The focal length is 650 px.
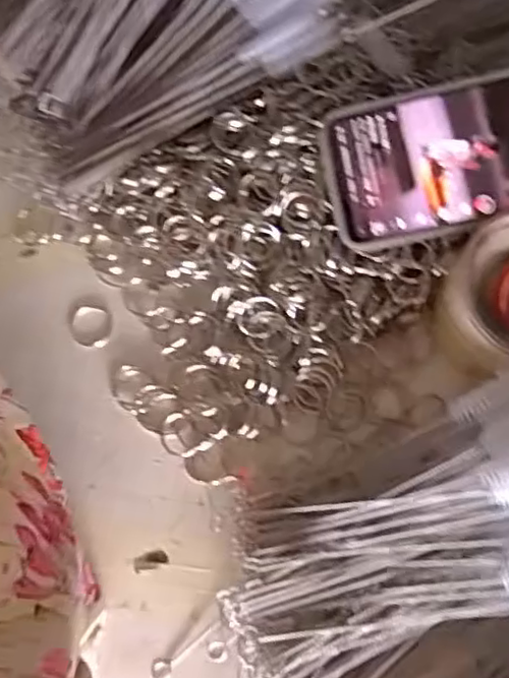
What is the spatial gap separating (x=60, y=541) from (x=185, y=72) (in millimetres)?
277

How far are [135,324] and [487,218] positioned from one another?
216 mm

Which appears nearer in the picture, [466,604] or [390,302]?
[466,604]

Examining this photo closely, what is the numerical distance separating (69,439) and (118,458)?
3.1 centimetres

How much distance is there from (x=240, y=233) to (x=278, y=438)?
123 mm

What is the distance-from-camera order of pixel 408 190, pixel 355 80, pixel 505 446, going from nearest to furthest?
pixel 505 446 → pixel 408 190 → pixel 355 80

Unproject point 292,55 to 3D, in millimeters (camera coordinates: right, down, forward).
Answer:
(24, -173, 390)

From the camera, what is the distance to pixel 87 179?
15.83 inches

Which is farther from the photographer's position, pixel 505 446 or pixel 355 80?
pixel 355 80

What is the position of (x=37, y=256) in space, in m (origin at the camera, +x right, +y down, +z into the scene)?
(-0.129, -0.051, 0.419)

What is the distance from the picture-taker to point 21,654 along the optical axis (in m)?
0.22

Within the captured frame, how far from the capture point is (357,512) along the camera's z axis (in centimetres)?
33.6

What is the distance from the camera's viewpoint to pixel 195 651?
375 mm

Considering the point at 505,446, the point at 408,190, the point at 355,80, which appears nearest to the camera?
the point at 505,446

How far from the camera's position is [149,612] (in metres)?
0.38

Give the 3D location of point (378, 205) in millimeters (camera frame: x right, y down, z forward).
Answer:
(70, -75, 354)

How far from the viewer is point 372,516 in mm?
333

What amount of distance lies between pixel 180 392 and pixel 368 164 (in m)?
0.17

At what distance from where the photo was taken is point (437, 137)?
0.34 metres

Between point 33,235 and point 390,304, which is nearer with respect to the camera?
point 390,304

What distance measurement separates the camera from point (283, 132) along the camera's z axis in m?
0.38

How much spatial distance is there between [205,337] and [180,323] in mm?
18

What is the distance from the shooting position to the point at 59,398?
0.41 m
